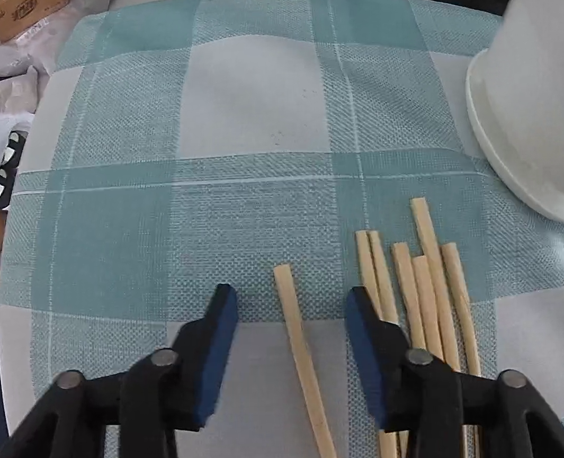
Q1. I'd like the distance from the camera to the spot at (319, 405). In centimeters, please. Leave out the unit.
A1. 11.3

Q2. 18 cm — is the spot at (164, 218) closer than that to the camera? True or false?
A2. true

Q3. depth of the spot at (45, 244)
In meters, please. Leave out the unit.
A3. 0.128

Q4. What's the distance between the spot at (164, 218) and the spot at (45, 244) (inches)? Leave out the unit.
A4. 2.6

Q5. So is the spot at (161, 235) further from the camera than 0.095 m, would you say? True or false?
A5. true

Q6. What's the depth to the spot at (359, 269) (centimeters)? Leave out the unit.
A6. 12.7

